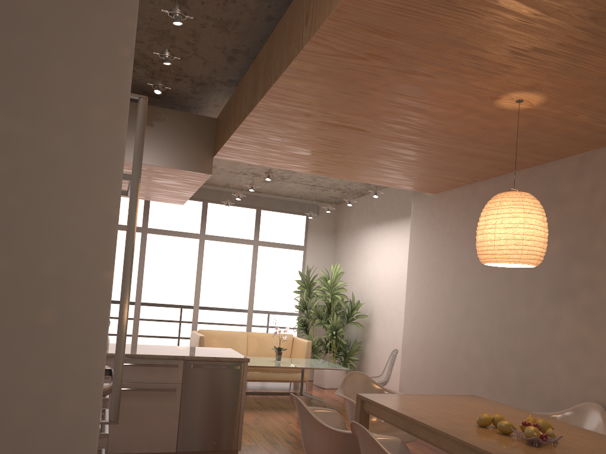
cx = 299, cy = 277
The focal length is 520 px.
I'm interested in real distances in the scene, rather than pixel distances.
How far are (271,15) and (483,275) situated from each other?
10.2 feet

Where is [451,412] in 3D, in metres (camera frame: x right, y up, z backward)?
(0.96, -0.86, -3.30)

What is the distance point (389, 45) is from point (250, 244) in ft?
24.1

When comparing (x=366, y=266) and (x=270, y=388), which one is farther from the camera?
(x=366, y=266)

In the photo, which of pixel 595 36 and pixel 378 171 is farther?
pixel 378 171

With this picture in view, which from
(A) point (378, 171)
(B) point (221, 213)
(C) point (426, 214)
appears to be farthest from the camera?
(B) point (221, 213)

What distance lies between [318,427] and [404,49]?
7.10 ft

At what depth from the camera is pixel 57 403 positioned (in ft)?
2.90

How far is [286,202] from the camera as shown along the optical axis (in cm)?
1009

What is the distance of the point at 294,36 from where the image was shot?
117 inches

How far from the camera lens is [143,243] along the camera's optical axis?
9206 mm

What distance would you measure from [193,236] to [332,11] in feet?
24.3

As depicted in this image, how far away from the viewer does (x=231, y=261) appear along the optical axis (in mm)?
9750

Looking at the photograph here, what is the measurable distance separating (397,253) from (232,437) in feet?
14.9

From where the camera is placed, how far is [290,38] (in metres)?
3.03

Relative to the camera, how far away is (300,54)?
2.87 m

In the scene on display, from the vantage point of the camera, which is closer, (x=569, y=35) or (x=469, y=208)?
(x=569, y=35)

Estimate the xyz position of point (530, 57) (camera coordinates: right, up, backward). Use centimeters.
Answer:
(119, 114, -269)

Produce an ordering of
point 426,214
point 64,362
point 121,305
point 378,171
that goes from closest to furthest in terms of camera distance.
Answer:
point 64,362, point 121,305, point 378,171, point 426,214

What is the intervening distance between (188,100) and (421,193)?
2.91 meters

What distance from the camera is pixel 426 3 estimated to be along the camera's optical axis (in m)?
2.29

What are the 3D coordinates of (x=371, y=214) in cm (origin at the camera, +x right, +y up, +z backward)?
(126, 110, -907)

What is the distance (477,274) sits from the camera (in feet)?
17.2
